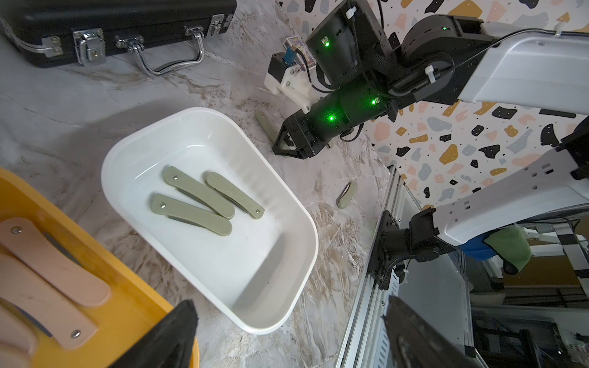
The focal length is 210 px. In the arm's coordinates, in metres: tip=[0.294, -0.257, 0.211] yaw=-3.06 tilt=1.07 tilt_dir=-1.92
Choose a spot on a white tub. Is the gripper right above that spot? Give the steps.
White tub: pixel (248, 269)
Spot straight below the gripper: (205, 303)
Gap right in the picture ≈ 0.070 m
Gap up in the picture ≈ 0.038 m
Picture right, in the arm's axes = (cos(yaw), sin(yaw)) = (cos(-3.06), sin(-3.06)) = (-0.997, -0.082)
Picture up, in the arm's axes = (-sin(yaw), cos(yaw)) = (0.082, -0.997)
Move = gap right × picture right + gap up × picture up = 0.070 × (-0.997, -0.082) + 0.038 × (0.082, -0.997) = (-0.067, -0.044) m
Target = tip + move = (0.294, -0.257) + (-0.067, -0.044) = (0.227, -0.301) m
Length of the move = √((-0.067)² + (-0.044)²) = 0.080 m
Lined up (within 0.02 m)? 0.080 ≥ 0.02, so no
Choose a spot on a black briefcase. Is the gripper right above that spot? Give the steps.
Black briefcase: pixel (60, 32)
Spot straight below the gripper: (205, 303)
Gap right in the picture ≈ -0.172 m
Gap up in the picture ≈ 0.222 m
Picture right, in the arm's axes = (cos(yaw), sin(yaw)) = (cos(-3.06), sin(-3.06)) = (-0.997, -0.082)
Picture up, in the arm's axes = (-sin(yaw), cos(yaw)) = (0.082, -0.997)
Move = gap right × picture right + gap up × picture up = -0.172 × (-0.997, -0.082) + 0.222 × (0.082, -0.997) = (0.190, -0.207) m
Target = tip + move = (0.294, -0.257) + (0.190, -0.207) = (0.484, -0.464) m
Length of the move = √(0.190² + (-0.207)²) = 0.281 m
Lined up (within 0.02 m)? 0.281 ≥ 0.02, so no
